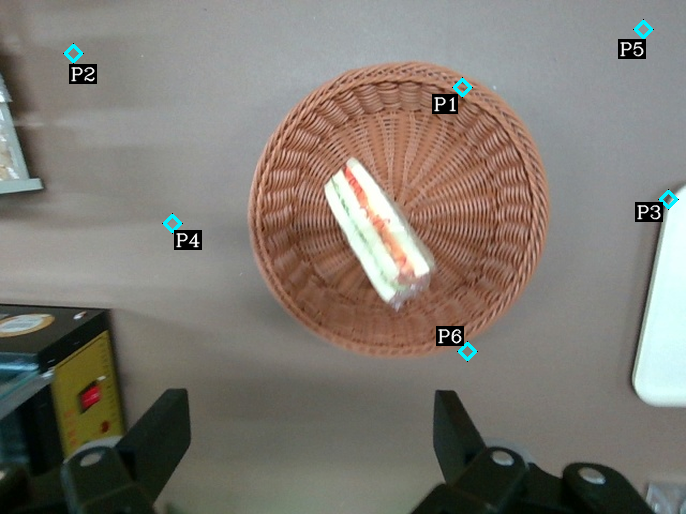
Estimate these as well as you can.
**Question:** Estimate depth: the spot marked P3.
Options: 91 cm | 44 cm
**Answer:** 44 cm

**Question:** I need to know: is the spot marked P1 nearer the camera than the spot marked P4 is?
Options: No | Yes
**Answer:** Yes

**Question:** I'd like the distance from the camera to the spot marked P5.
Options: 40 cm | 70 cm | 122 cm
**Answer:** 40 cm

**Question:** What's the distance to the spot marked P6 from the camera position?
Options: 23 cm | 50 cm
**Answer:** 50 cm

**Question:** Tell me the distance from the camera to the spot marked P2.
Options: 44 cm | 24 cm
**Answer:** 44 cm

